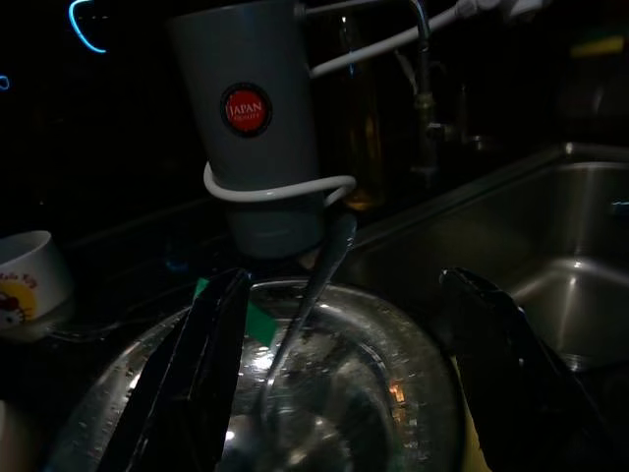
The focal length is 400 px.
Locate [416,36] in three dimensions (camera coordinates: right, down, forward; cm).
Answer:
(9.6, -18.8, 38.3)

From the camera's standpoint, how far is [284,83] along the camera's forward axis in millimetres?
359

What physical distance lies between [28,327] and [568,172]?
69.5 cm

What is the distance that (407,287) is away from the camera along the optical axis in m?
0.517

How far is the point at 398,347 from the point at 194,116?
29.5 cm

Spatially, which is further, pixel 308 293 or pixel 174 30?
pixel 174 30

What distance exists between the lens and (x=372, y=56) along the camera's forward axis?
16.07 inches

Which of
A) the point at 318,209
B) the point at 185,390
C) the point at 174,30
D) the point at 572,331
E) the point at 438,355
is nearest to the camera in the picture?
the point at 185,390

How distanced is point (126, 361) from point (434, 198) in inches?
17.06

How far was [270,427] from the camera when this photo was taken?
0.202 meters

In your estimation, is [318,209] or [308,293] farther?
[318,209]

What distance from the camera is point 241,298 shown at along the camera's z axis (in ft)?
0.333

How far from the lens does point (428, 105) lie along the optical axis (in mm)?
522

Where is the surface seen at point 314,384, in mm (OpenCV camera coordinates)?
(-1, 80, 211)

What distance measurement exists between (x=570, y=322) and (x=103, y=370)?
0.595 m

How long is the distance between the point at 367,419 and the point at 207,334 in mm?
133

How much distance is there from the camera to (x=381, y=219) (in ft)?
1.643

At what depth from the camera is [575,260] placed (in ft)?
2.038

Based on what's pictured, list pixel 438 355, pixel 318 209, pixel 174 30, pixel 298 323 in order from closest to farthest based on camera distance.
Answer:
1. pixel 438 355
2. pixel 298 323
3. pixel 174 30
4. pixel 318 209

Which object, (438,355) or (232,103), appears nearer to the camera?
(438,355)

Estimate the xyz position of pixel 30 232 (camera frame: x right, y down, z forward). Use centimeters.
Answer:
(-27.7, -0.1, 38.9)

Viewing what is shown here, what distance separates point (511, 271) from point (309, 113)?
1.367 ft

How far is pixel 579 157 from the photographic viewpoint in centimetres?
60.7
